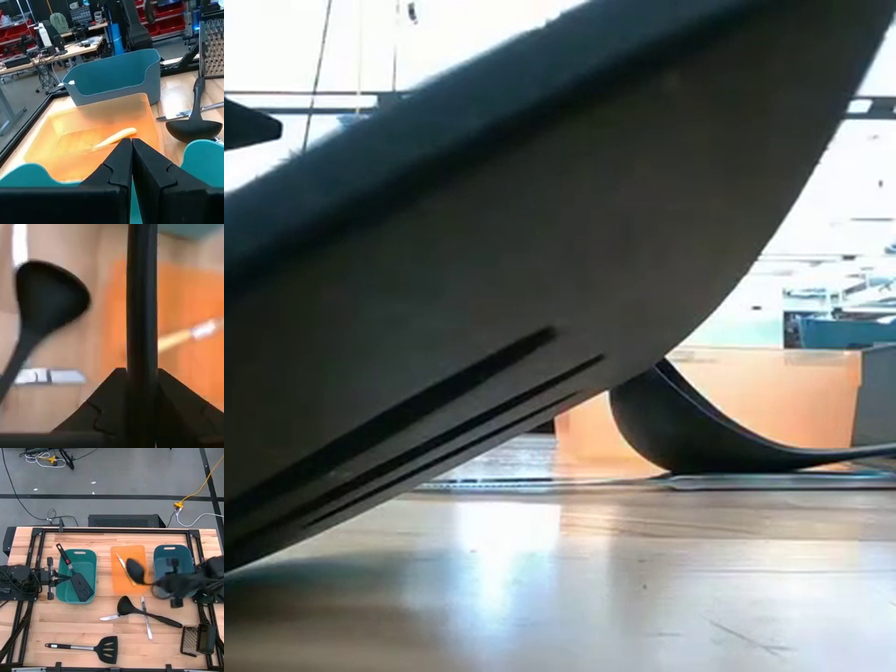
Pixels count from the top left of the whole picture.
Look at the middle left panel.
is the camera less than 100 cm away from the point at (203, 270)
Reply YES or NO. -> YES
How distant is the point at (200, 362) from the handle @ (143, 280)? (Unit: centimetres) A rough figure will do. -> ~37 cm
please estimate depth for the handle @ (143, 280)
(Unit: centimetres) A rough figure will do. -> ~8 cm
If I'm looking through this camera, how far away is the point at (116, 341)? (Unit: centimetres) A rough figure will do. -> ~39 cm
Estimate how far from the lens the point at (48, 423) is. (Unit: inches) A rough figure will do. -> ~14 in
